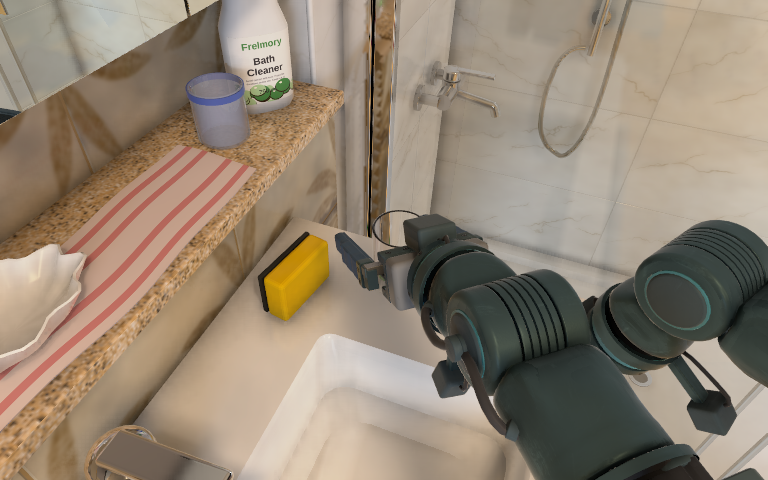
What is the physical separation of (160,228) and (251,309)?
147 millimetres

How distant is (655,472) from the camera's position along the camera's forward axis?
233mm

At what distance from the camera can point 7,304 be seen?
18.12 inches

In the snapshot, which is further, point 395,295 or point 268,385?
point 268,385

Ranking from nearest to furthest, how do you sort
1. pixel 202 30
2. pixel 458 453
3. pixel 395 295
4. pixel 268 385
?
pixel 395 295 < pixel 268 385 < pixel 458 453 < pixel 202 30

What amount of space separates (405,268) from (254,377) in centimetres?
25.9

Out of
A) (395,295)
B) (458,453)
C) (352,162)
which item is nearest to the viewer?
(395,295)

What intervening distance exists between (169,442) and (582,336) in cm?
40.7

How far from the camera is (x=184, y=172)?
2.028ft

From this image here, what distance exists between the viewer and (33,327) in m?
0.448

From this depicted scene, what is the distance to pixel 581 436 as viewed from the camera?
244 mm

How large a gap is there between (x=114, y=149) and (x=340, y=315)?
33.2 centimetres

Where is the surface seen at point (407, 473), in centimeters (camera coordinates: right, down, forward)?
(2.6, 25.6, 58.8)

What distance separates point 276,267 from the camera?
0.602m

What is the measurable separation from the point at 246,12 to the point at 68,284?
14.46 inches

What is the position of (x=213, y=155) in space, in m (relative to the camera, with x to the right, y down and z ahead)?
(-0.205, -0.102, 0.645)

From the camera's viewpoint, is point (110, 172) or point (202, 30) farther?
point (202, 30)

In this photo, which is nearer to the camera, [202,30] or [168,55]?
[168,55]

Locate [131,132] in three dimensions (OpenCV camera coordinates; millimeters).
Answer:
(-307, -131, 653)

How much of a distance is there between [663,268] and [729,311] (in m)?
0.043

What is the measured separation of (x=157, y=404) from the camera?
543 mm

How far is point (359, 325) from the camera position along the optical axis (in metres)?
0.624

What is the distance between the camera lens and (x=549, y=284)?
308 mm
